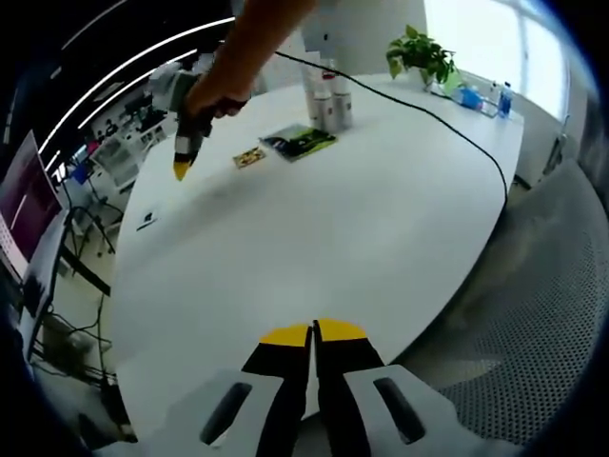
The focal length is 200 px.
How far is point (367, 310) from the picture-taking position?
6.40 inches

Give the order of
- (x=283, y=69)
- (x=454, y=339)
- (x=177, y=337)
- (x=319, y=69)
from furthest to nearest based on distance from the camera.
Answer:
(x=283, y=69) → (x=319, y=69) → (x=177, y=337) → (x=454, y=339)

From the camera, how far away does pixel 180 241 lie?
0.255m

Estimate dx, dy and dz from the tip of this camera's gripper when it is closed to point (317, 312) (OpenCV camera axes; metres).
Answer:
(0.011, 0.025, 0.045)

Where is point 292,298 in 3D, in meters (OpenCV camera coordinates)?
(-0.015, 0.066, 0.182)

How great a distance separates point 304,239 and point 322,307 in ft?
0.269

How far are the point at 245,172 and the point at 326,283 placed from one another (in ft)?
0.836

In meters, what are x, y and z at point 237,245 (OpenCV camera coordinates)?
(-0.086, 0.020, 0.234)

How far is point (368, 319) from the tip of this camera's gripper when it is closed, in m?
0.070

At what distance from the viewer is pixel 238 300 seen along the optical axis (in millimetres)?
187

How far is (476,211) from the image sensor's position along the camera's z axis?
0.687 feet

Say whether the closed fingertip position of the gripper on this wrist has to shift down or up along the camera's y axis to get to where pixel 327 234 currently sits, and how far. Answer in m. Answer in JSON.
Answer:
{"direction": "up", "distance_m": 0.043}

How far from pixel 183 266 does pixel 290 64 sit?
302.5 centimetres

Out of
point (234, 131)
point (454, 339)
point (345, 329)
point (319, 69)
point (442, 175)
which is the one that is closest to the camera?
point (345, 329)

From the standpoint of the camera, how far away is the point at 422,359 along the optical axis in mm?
125

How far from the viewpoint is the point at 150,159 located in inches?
23.52

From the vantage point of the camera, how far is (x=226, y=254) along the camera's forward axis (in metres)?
0.227

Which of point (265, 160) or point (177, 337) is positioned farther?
point (265, 160)

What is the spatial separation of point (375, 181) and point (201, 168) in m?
0.366

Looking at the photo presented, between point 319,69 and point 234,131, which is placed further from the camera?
point 234,131

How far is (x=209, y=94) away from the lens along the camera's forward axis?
19.5 centimetres

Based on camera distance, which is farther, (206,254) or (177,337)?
(206,254)

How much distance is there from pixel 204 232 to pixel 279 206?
0.114 metres

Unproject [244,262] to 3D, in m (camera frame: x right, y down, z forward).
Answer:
(-0.072, 0.038, 0.216)

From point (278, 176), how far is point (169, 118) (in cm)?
219.8

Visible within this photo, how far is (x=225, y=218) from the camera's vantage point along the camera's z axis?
0.270 metres

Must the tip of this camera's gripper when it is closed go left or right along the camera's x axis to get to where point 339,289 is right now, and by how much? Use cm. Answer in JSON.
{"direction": "right", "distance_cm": 3.1}
